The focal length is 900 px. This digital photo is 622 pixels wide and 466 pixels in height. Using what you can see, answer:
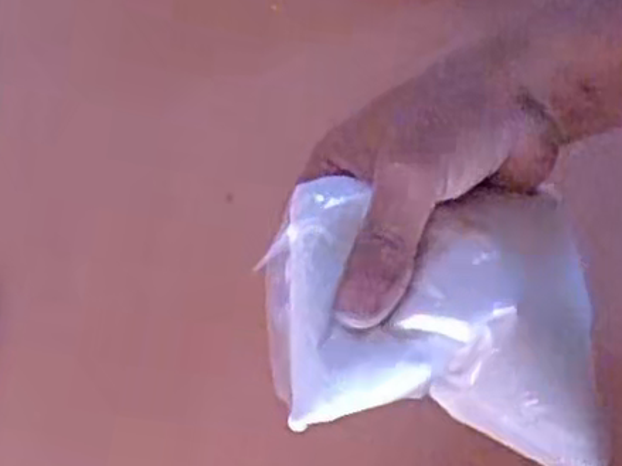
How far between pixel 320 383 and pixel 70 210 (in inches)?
11.44

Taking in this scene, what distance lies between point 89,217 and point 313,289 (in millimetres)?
267

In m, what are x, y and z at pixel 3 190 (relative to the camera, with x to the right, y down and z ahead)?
(-0.185, -0.027, 0.567)

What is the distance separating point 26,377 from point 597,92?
0.40 m

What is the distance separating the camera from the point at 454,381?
0.36 m

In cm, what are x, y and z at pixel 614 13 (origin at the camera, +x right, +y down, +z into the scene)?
(19.8, -14.3, 56.3)

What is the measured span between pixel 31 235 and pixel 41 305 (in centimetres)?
4.3

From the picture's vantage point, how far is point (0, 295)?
22.30 inches

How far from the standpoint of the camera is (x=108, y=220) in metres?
0.58

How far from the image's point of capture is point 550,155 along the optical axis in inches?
14.99

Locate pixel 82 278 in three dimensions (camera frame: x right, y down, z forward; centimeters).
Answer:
(-13.9, 2.7, 57.9)

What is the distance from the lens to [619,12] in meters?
0.56

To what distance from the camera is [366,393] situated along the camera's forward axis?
0.34 m

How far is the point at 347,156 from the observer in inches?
14.98

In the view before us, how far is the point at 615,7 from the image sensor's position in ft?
1.84

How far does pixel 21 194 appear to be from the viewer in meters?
0.57
